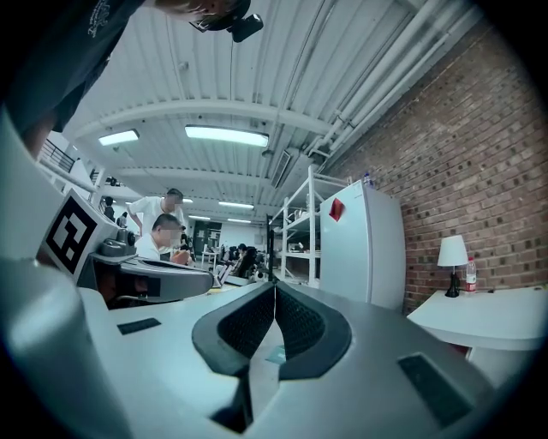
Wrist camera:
* **3D distance between the spot at column 313, row 198 and the spot at column 253, row 171 (m):** 2.21
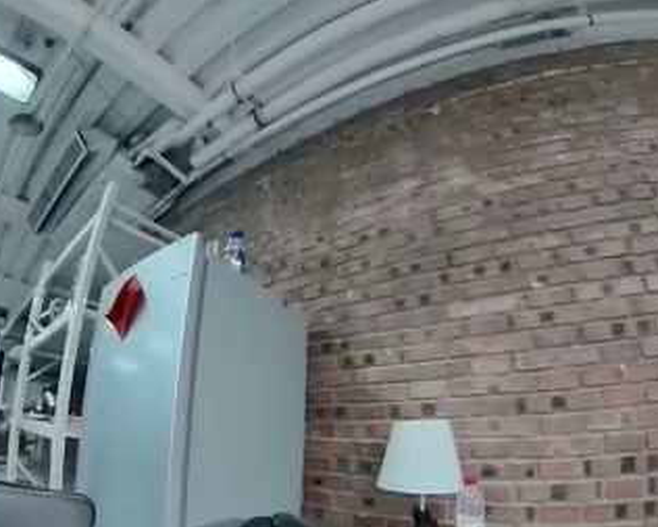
* **3D distance between the spot at column 321, row 357 and the spot at column 357, row 313 (m):** 0.20
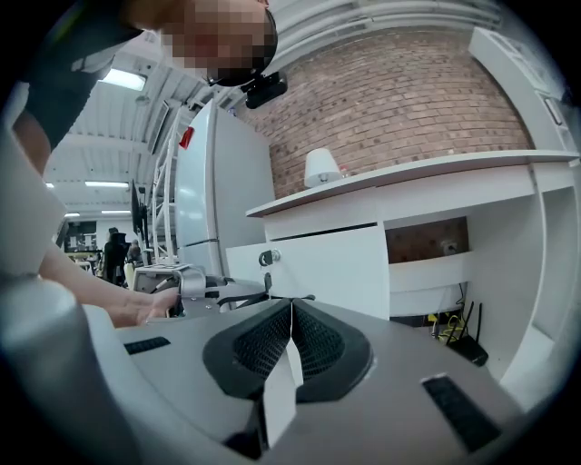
* **3D distance between the spot at column 312, row 113 and the spot at column 181, row 184 (m):** 1.07
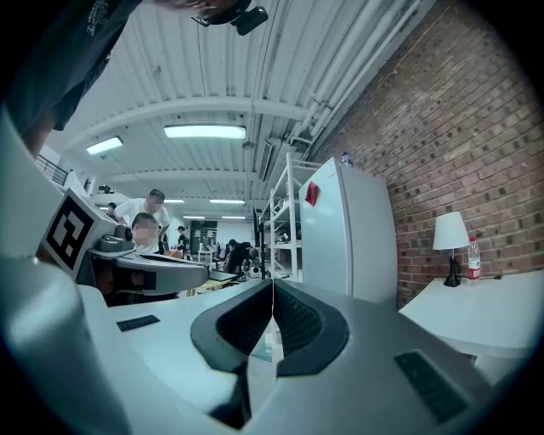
* **3D distance between the spot at column 251, row 115 and the spot at column 184, row 157 (m):** 1.98
